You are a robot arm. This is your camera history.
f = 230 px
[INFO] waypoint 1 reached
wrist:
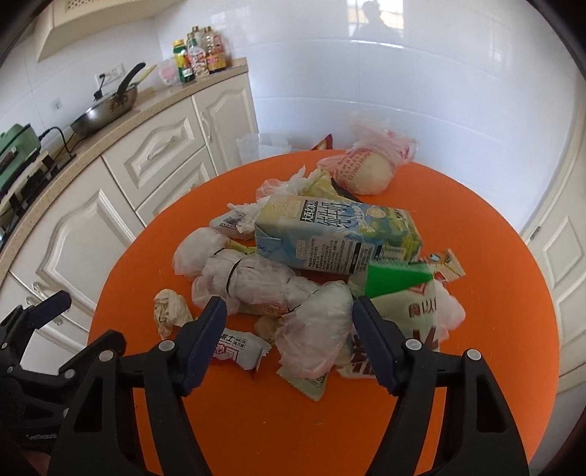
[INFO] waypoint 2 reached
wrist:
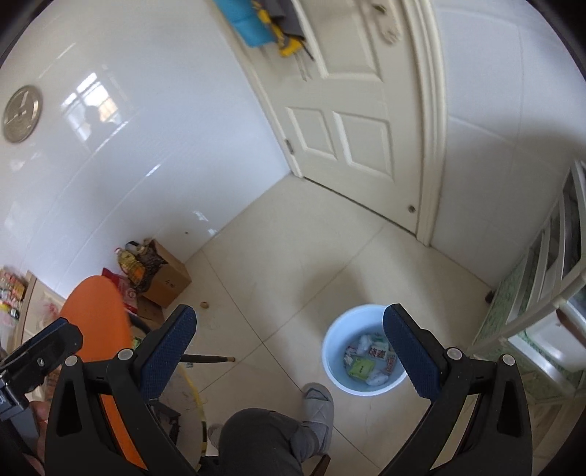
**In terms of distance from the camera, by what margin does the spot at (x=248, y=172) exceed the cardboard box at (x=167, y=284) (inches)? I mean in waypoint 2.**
Just about 9.2 inches.

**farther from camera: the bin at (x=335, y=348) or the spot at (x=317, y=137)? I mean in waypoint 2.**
The spot at (x=317, y=137) is the farther one.

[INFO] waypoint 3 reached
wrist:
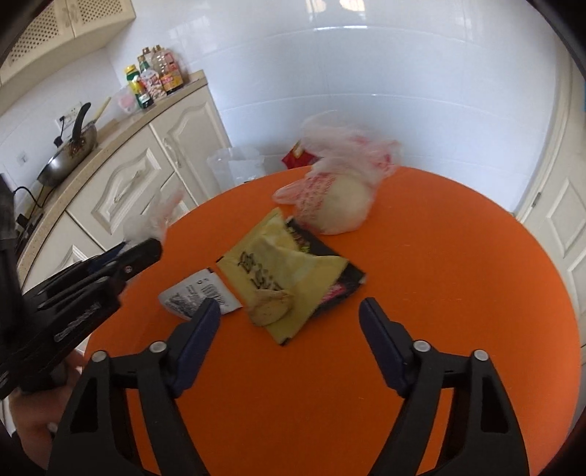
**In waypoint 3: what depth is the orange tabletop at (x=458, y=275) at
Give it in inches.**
Roughly 5.6 inches.

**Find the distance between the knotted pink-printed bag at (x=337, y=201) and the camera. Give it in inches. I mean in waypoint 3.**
Its depth is about 6.9 inches.

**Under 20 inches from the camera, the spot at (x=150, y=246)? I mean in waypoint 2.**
no

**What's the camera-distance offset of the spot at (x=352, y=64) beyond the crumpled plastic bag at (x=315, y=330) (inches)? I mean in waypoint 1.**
The gap is 23.2 inches.

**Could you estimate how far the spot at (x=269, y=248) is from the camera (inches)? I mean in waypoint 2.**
The spot at (x=269, y=248) sits about 46.0 inches away.

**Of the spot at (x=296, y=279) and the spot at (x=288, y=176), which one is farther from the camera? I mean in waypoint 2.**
Looks like the spot at (x=288, y=176).

